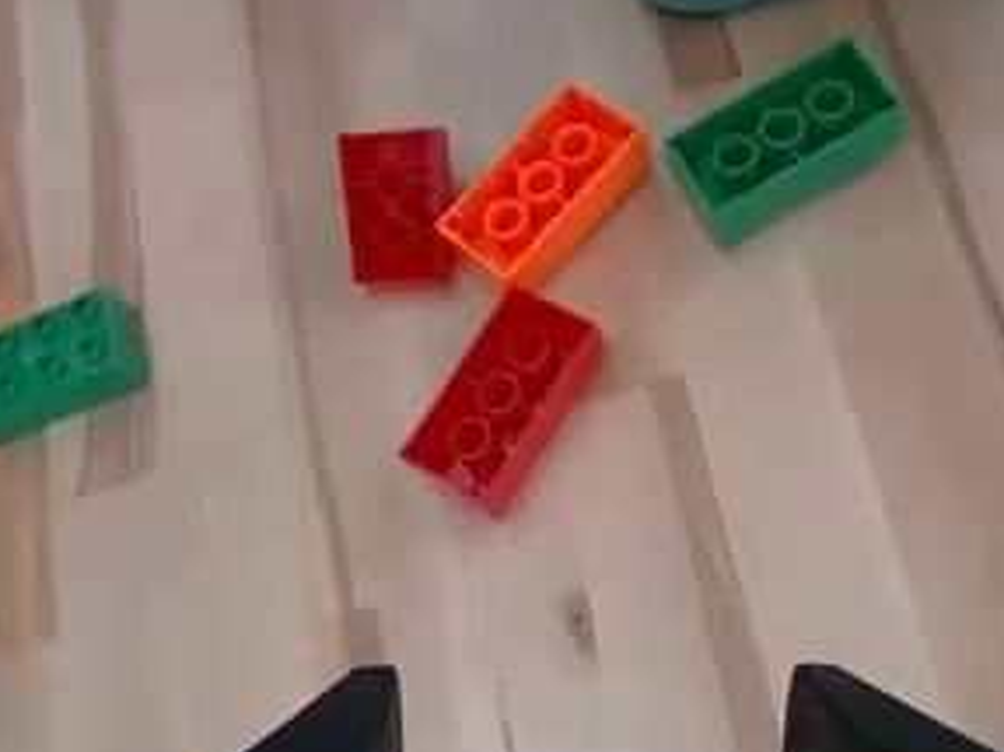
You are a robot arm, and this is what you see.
teleop here, will the green block at (809, 131) fit between the pads at 80 millimeters open? Return a boolean.

True

open gripper how much for the orange block at (561, 176)? A rough figure will do.

Around 37 millimeters.

What would you say the width of the red block at (529, 365) is? A rough figure will do.

Around 35 millimeters.

what is distance between the green block at (809, 131) and the orange block at (561, 176)
A rough figure will do.

Around 76 millimeters.

The green block at (809, 131) — depth? A rough figure will do.

Around 343 millimeters.

